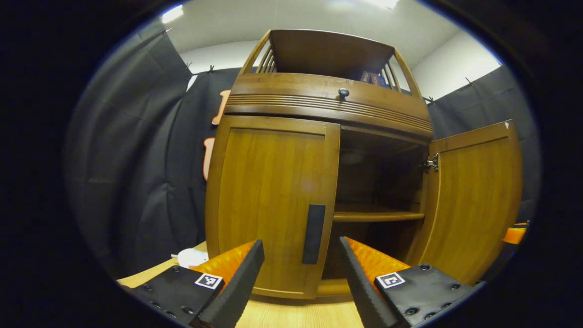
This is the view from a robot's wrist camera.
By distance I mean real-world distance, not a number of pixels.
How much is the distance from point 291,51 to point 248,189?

Approximately 755 mm.

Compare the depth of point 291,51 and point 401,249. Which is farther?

Point 291,51.

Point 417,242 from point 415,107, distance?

Approximately 441 mm.

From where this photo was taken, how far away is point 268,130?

Approximately 342 mm.

